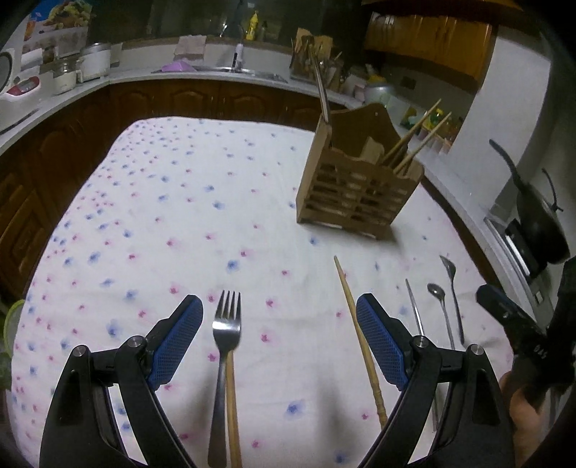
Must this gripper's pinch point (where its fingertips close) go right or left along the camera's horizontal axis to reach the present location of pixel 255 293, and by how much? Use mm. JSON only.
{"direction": "left", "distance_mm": 22}

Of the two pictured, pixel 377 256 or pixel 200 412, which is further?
pixel 377 256

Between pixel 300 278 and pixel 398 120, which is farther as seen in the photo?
pixel 398 120

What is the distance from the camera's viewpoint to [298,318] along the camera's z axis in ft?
0.69

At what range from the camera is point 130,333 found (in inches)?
6.08

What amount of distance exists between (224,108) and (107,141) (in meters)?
0.77

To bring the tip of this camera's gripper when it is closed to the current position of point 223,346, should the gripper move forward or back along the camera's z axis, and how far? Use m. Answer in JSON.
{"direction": "forward", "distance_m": 0.043}

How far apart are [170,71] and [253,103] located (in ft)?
1.79

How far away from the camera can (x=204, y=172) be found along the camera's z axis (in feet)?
1.10

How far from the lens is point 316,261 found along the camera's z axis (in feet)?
0.88

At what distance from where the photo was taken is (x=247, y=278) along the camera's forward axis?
0.23 metres

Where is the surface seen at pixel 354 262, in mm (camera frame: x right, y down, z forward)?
(101, 34, 280)

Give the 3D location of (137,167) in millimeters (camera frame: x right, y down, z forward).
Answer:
(-237, -117, 311)

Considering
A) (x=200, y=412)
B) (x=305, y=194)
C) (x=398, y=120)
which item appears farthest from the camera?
(x=398, y=120)

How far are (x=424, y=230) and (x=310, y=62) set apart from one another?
142.8cm

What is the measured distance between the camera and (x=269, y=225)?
11.44 inches

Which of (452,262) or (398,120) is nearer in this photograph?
(452,262)

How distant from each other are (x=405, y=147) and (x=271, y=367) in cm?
33.0

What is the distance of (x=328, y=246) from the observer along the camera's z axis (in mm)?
289

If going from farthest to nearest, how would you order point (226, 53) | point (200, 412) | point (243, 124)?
point (226, 53), point (243, 124), point (200, 412)

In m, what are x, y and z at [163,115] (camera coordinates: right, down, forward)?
(-0.652, -0.697, 1.018)

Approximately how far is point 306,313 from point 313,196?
0.14 m

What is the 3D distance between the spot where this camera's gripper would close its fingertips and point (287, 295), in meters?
0.10

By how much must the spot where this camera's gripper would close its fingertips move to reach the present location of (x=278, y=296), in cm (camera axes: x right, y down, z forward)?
(0.2, 2.6, 9.2)

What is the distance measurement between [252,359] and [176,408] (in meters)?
0.08

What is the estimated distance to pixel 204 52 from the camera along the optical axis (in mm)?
1140

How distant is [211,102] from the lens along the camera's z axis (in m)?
1.03
